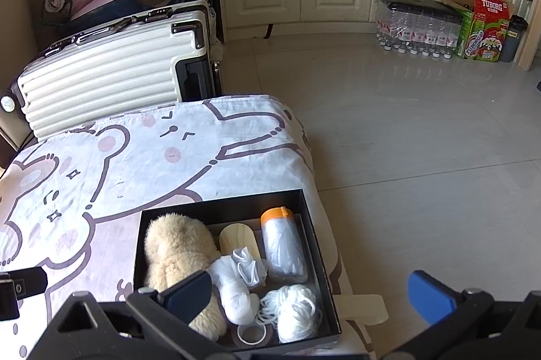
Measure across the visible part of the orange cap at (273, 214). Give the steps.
Real span ≈ 3.9 cm
Edges: (260, 218), (290, 210)
Apparent span = sqrt((290 - 260)^2 + (218 - 210)^2) = 31 px
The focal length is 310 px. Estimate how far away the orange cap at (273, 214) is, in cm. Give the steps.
Distance = focal length * real span / apparent span = 310 * 3.9 / 31 = 39.0 cm
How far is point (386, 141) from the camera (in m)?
0.815
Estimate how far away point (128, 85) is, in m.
0.521
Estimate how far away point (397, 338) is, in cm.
47.3
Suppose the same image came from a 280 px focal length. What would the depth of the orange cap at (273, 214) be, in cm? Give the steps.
Distance = focal length * real span / apparent span = 280 * 3.9 / 31 = 35.2 cm
